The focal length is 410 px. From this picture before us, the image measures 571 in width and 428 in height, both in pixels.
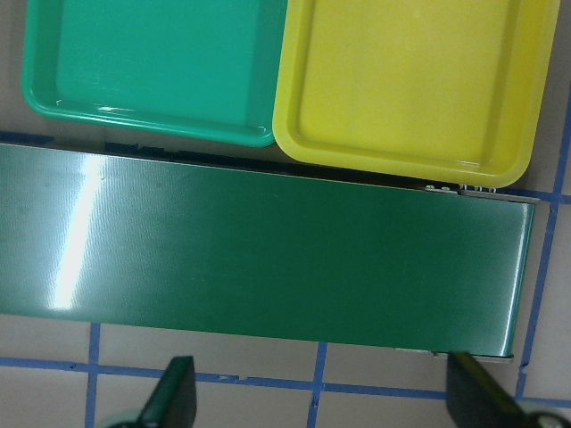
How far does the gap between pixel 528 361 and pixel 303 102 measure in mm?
389

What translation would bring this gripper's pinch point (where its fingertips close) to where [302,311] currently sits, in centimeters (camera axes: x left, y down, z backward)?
(-0.2, 3.2, -22.2)

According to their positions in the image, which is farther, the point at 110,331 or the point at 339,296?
the point at 110,331

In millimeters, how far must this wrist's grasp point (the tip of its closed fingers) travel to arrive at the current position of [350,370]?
329

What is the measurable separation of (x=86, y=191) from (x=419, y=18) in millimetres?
361

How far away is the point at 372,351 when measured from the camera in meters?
0.462

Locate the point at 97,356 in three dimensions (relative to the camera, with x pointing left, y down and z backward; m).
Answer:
(0.204, 0.153, -0.444)

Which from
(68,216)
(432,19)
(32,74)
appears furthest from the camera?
(432,19)

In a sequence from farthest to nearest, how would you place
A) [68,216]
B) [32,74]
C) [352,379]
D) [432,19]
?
1. [352,379]
2. [432,19]
3. [32,74]
4. [68,216]

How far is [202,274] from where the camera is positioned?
37.4 cm

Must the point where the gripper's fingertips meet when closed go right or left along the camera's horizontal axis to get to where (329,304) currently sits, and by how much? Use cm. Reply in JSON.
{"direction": "right", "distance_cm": 2.7}

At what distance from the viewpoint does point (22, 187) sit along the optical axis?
0.355m

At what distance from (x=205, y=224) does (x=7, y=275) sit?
0.592 ft

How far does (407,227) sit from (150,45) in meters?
0.303

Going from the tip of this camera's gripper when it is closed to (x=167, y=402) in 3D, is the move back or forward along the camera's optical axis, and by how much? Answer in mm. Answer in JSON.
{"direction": "back", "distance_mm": 45}

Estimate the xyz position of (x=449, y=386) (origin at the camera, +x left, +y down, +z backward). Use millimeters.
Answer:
(-56, 59, -143)

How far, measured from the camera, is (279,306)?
381mm

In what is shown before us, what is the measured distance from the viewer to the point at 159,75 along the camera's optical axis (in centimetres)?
41.2

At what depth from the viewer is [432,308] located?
1.272 feet

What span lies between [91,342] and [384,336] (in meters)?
0.306

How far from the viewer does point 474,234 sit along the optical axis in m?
0.381

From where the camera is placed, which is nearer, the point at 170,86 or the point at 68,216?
the point at 68,216

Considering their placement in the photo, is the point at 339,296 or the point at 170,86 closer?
the point at 339,296

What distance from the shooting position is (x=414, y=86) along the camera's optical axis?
42.7cm

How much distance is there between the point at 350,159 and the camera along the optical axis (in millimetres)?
406

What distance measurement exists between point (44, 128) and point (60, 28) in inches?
3.86

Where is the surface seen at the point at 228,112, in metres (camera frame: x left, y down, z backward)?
(0.059, -0.103, -0.420)
